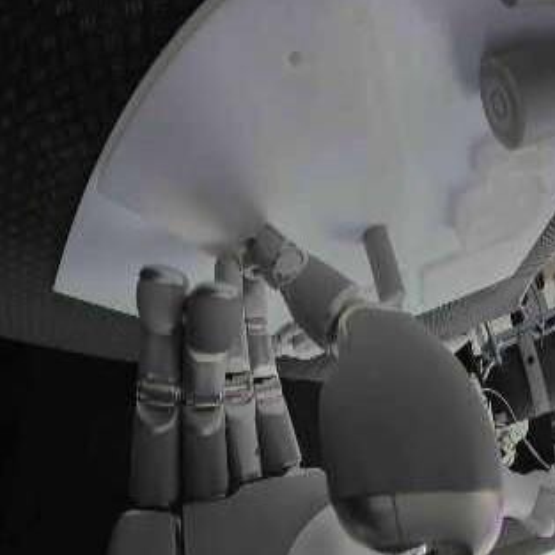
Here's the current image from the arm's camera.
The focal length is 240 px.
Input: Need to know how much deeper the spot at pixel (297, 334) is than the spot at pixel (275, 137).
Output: 16.7 centimeters
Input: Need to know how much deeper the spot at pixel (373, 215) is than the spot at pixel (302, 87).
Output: 5.5 centimeters
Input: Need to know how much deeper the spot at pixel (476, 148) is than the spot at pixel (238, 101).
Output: 2.6 centimeters
